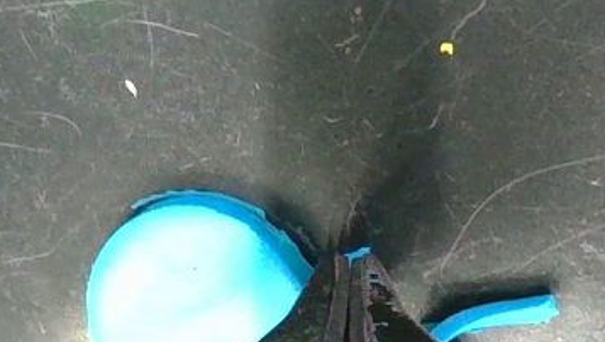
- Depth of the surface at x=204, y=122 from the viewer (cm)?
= 15.3
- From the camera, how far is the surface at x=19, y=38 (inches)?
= 6.3
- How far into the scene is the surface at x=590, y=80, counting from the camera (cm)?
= 12.5
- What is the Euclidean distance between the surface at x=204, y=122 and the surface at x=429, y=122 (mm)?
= 47
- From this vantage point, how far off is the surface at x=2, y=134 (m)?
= 0.171
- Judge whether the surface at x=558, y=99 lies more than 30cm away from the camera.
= no
